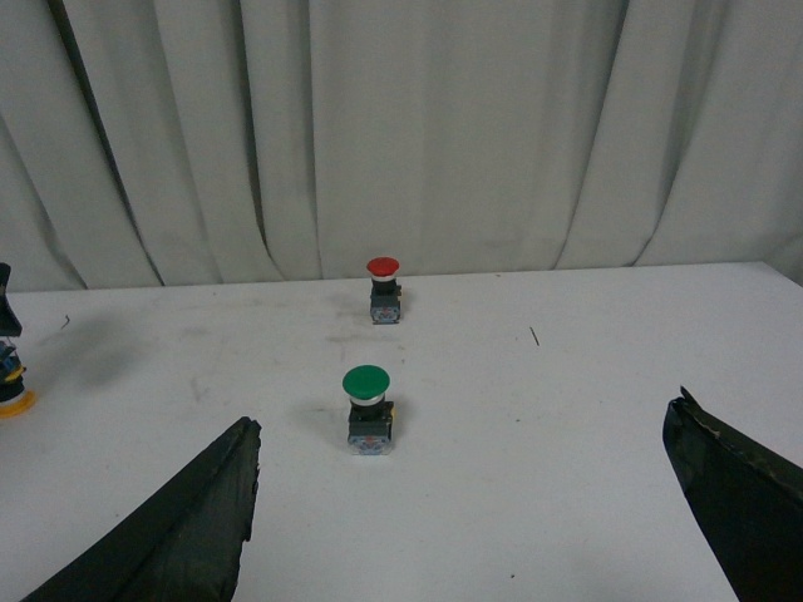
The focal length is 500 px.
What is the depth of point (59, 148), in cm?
58.0
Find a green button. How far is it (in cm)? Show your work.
Location: (364, 381)
Edges: (344, 389), (387, 375)
Apparent size = √((387 - 344)² + (389 - 375)²) = 45 px
Physical size ≈ 3.6 cm
Depth = focal length · physical size / apparent size = 500 · 3.6 / 45 = 40.0 cm
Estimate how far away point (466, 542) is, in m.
0.362
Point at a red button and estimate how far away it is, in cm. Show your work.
Location: (380, 266)
Edges: (366, 267), (398, 267)
Apparent size = 398 - 366 = 32 px
Physical size ≈ 3.6 cm
Depth = focal length · physical size / apparent size = 500 · 3.6 / 32 = 56.2 cm
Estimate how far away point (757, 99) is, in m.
0.577
